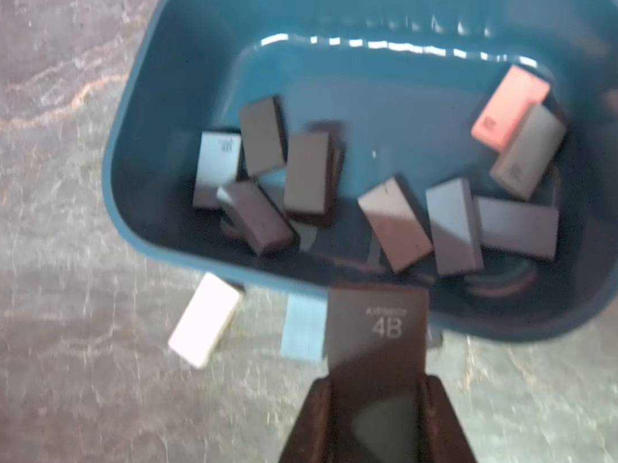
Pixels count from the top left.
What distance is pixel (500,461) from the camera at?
Its depth is about 19.0 centimetres.
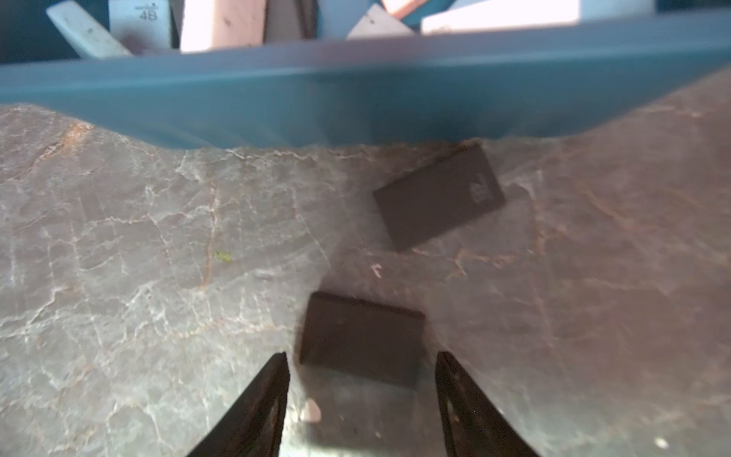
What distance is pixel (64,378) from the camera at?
Its depth is about 11.7 centimetres.
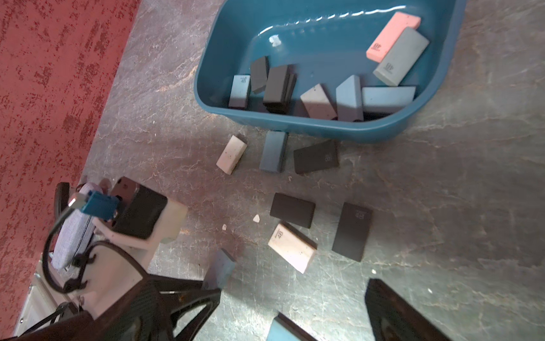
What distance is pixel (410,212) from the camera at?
Its depth is about 19.0 centimetres.
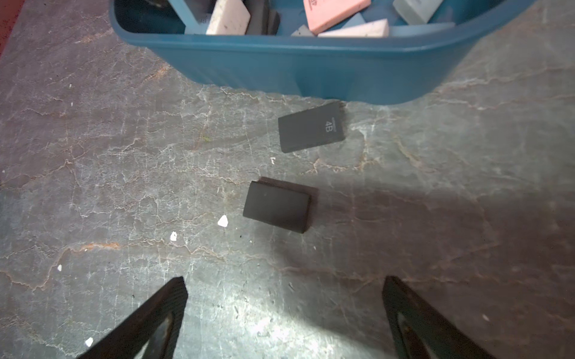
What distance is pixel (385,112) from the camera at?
Its depth is about 13.8 centimetres.
